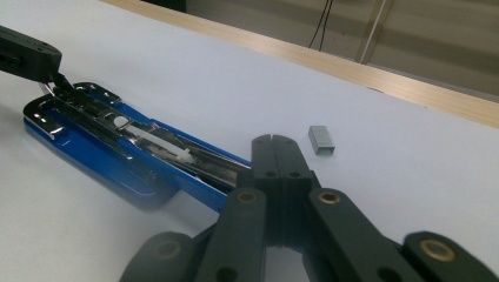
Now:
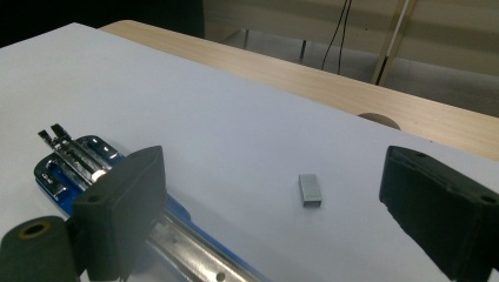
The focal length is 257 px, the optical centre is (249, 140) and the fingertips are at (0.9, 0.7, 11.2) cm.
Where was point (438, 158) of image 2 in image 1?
[434, 120]
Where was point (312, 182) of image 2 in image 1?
[323, 132]
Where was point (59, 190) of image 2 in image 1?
[55, 129]
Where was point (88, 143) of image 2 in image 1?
[86, 90]
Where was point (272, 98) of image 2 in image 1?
[271, 63]
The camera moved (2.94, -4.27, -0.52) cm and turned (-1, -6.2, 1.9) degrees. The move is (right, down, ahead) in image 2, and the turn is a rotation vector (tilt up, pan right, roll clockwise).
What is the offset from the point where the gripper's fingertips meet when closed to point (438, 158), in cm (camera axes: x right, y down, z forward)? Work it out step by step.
Same point in image 1: (434, 120)
Lens distortion: small
Corrected for the turn = (434, 120) rotated by (1, 6.2, -1.9) degrees = (479, 106)
Shift in y = 106 − 158 = -52 px
Pixels from centre = 106 − 140 = -34 px
Depth = (focal length × move down − pixels from centre × move ahead) ÷ shift = (257 × (-4.27) − (-34) × (-0.52)) ÷ (-52) = (-1097.39 − 17.68) ÷ (-52) = -1115.07 ÷ (-52) = 21.4 cm
Right of the camera ≈ 15.9 cm
Down from the camera ≈ 1.5 cm
From the fingertips = (right, down, depth) − fingertips = (15.9, 1.5, 21.4) − (0.9, 0.7, 11.2) = (15.0, 0.8, 10.2) cm
Between the fingers? no
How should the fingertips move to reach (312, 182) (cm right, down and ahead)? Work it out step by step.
Same point in image 1: (323, 132)
Lens distortion: small
Corrected for the turn = (323, 132) rotated by (1, 6.2, -1.9) degrees = (354, 124)
Shift in y = 124 − 182 = -58 px
Pixels from centre = 124 − 140 = -16 px
Depth = (focal length × move down − pixels from centre × move ahead) ÷ shift = (257 × (-4.27) − (-16) × (-0.52)) ÷ (-58) = (-1097.39 − 8.32) ÷ (-58) = -1105.71 ÷ (-58) = 19.1 cm
Right of the camera = (x − centre x) × depth ÷ focal length = (312 − 249) × 19.1 ÷ 257 = 4.7 cm
Down from the camera = (y − centre y) × depth ÷ focal length = (182 − 140) × 19.1 ÷ 257 = 3.1 cm
From the fingertips = (right, down, depth) − fingertips = (4.7, 3.1, 19.1) − (0.9, 0.7, 11.2) = (3.8, 2.4, 7.9) cm
Between the fingers? no
